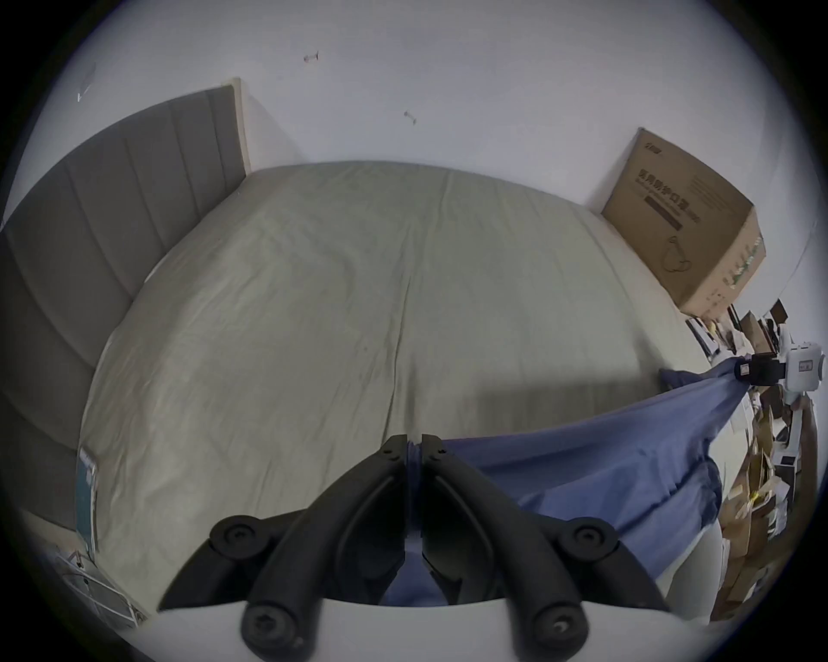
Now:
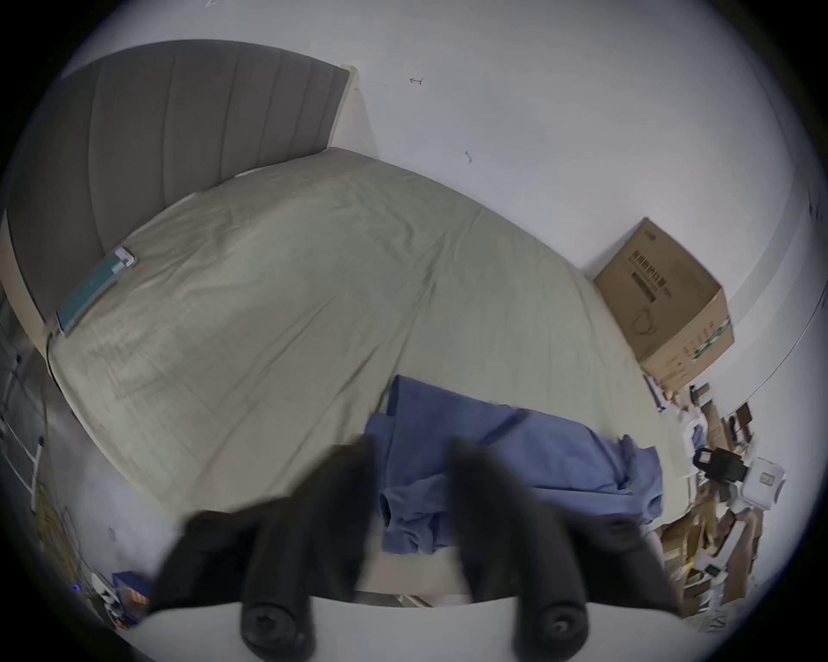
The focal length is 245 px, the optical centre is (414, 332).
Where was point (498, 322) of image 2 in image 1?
[508, 387]
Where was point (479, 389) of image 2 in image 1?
hidden
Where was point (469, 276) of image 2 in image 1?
[451, 317]
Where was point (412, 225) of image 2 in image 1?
[352, 256]
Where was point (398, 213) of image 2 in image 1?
[330, 245]
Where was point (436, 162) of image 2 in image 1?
[373, 139]
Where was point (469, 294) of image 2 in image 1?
[456, 355]
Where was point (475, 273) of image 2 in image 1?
[459, 303]
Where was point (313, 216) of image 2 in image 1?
[218, 318]
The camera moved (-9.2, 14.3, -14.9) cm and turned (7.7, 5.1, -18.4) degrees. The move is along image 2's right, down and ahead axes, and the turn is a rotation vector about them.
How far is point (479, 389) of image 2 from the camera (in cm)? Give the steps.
Match in image 1: hidden, so can't triangulate
Depth by eye: about 29.8 cm
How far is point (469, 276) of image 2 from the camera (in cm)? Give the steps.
Match in image 1: (451, 317)
Lens distortion: small
Without the rotation = (451, 317) rotated by (-7.7, -5.1, 18.4) degrees = (427, 358)
Shift in y = 358 - 276 = 82 px
Pixels from centre = 358 - 332 = 26 px
Depth = (focal length * move down - pixels from centre * move ahead) / shift = (245 * 14.3 - 26 * (-14.9)) / 82 = (3503.5 - (-387.4)) / 82 = 3890.9 / 82 = 47.5 cm
